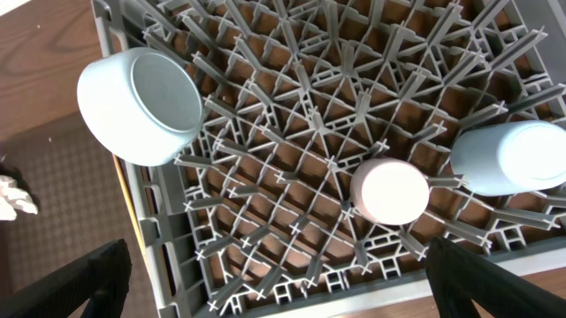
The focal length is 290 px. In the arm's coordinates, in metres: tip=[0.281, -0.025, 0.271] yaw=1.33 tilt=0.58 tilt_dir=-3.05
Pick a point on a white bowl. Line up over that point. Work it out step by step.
White bowl: at (140, 101)
Spot straight below the gripper: (326, 210)
Offset right in the picture ≈ -0.145 m
Offset up in the picture ≈ 0.097 m
Picture right, in the arm's axes = (cos(yaw), sin(yaw)) = (cos(1.33), sin(1.33)) = (0.238, 0.971)
Picture up, in the arm's axes = (-sin(yaw), cos(yaw)) = (-0.971, 0.238)
Move = offset right × picture right + offset up × picture up = -0.145 × (0.238, 0.971) + 0.097 × (-0.971, 0.238) = (-0.129, -0.118) m
Goal = tip + move = (0.281, -0.025) + (-0.129, -0.118) = (0.152, -0.143) m
Distance to move = √((-0.129)² + (-0.118)²) = 0.175 m
Lined up before moving (within 0.02 m)? 0.175 ≥ 0.02, so no
